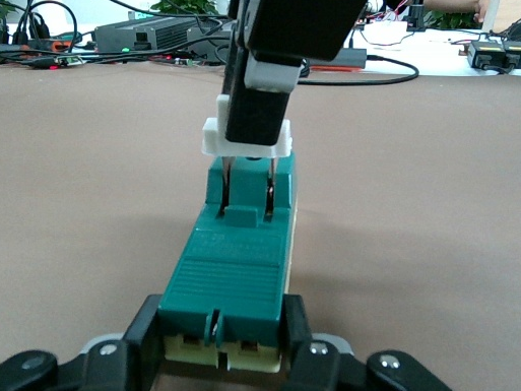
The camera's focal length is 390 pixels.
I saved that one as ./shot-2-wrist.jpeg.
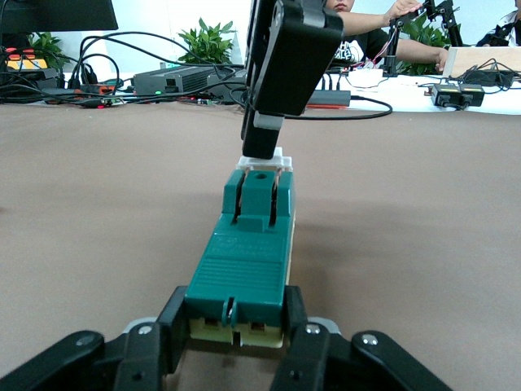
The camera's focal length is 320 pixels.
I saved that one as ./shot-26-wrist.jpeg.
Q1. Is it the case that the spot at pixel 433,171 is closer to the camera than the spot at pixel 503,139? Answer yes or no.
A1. yes

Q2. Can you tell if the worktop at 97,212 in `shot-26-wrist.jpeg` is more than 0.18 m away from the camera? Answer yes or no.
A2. yes

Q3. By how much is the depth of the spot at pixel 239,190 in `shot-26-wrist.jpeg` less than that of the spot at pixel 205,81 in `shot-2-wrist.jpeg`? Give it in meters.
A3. 0.353

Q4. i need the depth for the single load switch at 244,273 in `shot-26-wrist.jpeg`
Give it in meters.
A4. 0.147

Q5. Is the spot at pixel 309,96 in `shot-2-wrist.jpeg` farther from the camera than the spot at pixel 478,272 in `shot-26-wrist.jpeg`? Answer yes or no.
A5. yes

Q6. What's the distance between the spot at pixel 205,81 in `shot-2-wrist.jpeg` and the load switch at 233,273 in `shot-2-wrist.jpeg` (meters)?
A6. 0.445

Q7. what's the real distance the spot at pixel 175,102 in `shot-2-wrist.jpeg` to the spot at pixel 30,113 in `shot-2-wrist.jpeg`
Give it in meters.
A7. 0.156

